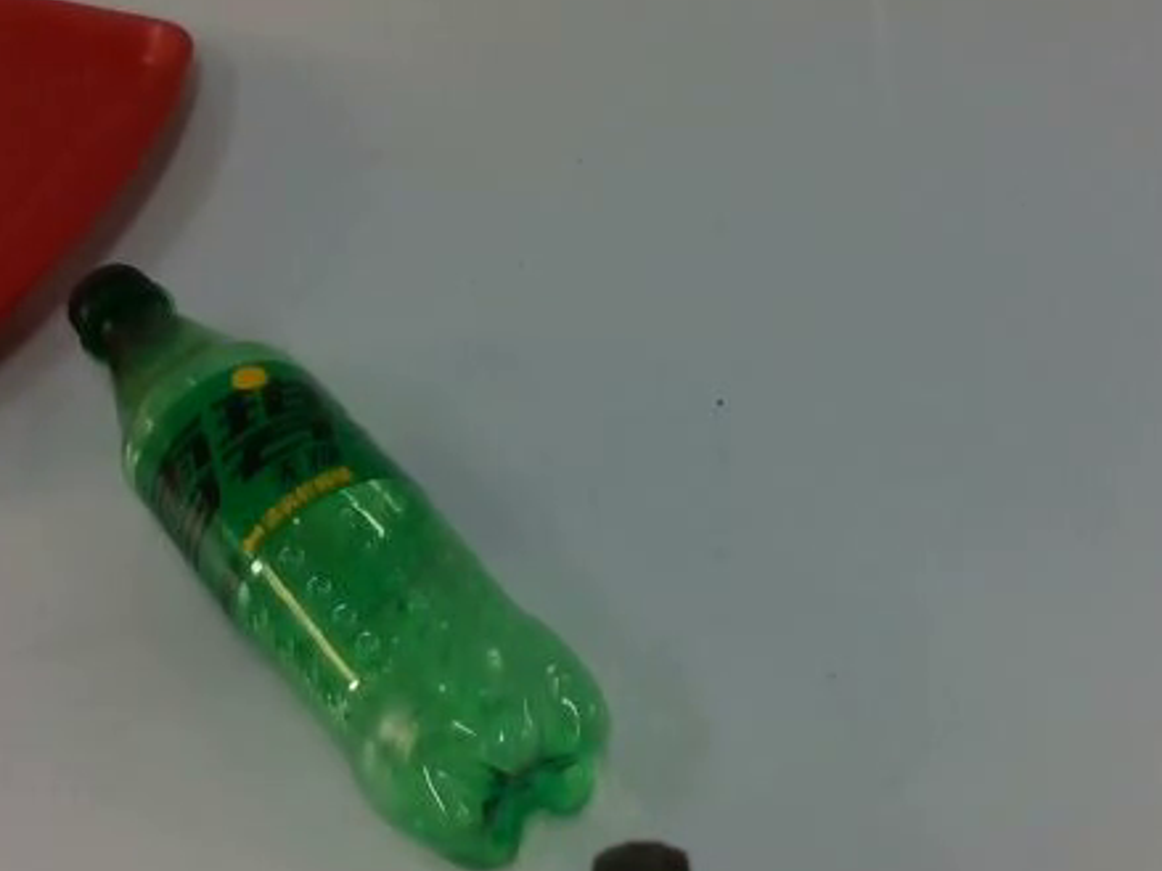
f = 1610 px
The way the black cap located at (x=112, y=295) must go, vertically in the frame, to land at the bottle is down.
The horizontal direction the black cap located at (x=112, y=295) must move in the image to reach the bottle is right.
